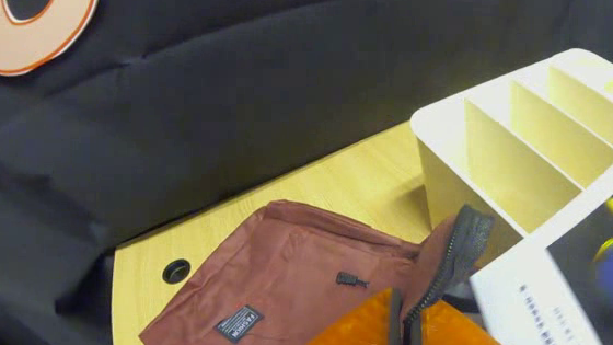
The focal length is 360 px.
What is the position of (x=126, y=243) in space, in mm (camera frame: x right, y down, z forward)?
(-381, 165, 646)

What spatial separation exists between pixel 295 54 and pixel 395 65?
0.177m

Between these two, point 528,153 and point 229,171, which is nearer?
point 528,153

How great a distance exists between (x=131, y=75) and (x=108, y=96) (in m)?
0.053

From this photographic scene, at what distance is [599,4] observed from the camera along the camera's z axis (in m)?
0.541

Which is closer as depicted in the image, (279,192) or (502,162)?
(502,162)

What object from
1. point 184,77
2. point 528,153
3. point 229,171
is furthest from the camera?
point 229,171

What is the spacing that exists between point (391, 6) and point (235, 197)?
1.543 ft

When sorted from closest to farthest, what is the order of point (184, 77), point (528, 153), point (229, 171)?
point (528, 153), point (184, 77), point (229, 171)

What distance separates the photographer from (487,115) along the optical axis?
1.194ft

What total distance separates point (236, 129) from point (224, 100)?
62mm

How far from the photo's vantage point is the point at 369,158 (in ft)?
2.125

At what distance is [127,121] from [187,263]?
0.276m

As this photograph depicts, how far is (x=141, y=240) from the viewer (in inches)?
25.25

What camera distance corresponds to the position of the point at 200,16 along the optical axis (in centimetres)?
42.0

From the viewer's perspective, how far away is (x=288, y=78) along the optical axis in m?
0.523

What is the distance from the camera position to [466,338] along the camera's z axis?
88 mm

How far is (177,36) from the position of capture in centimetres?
42.8

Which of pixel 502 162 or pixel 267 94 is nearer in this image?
pixel 502 162

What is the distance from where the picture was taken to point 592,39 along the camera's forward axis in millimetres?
621

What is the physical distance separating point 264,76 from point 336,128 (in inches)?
7.00

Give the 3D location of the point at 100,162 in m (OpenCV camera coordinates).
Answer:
(-0.347, -0.013, 0.510)

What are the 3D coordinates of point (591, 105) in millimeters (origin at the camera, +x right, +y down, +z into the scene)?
(385, -103, 355)
